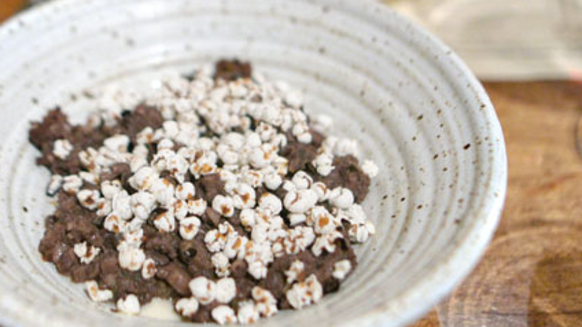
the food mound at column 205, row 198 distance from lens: 22.2 cm
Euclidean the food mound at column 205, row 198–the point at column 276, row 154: 2.8 cm
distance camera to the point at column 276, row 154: 23.1 cm
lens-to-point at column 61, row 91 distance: 25.7 cm
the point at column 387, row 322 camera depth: 17.0 cm
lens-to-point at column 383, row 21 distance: 24.5 cm
